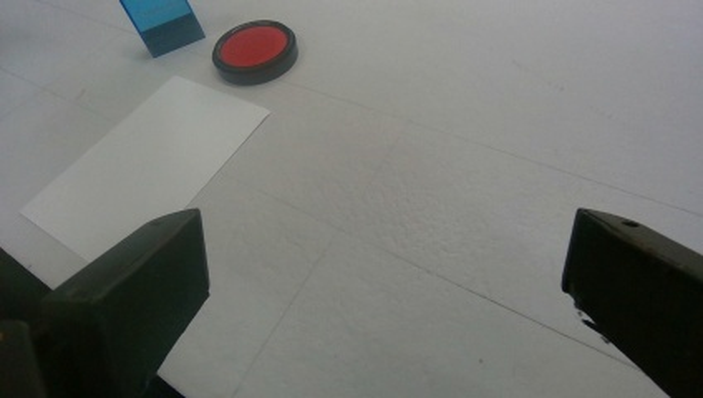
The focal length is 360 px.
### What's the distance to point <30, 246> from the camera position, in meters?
0.221 m

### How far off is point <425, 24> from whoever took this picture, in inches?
11.9 in

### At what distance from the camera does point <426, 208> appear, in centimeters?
20.6 cm

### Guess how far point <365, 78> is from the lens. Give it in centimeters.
27.1 cm

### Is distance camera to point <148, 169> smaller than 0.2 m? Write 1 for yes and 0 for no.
0

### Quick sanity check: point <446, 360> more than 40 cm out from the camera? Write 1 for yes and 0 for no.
0

